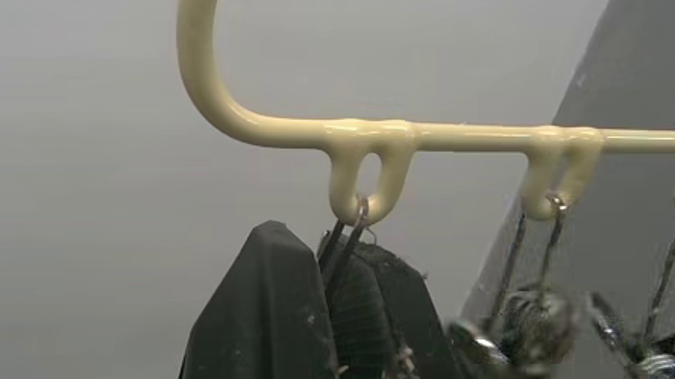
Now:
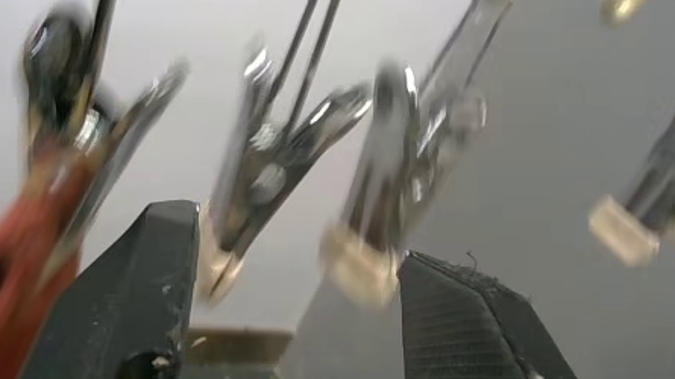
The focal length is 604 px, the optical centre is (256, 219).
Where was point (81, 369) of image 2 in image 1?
on the gripper
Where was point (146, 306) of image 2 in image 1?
on the gripper
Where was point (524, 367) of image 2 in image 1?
on the gripper
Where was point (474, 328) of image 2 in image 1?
on the gripper
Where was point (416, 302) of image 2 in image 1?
on the gripper
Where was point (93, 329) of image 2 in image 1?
on the gripper
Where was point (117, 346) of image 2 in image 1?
on the gripper
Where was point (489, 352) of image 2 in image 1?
on the gripper
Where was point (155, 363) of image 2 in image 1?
on the gripper
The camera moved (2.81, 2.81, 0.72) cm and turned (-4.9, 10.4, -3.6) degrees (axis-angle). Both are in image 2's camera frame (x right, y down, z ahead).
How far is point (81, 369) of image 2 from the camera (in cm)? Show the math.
Match in image 1: it moves with the camera, so can't triangulate
Depth ~ 6.4 cm
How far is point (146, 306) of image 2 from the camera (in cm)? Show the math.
Match in image 1: it moves with the camera, so can't triangulate
Depth ~ 7.1 cm
